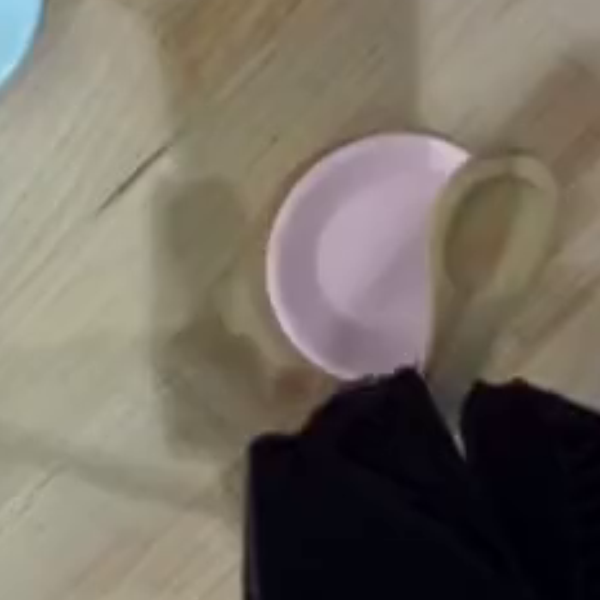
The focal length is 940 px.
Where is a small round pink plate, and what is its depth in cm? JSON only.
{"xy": [351, 284], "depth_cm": 29.5}
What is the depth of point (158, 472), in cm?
31.2
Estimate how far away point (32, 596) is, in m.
0.320
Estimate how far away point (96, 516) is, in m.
0.314
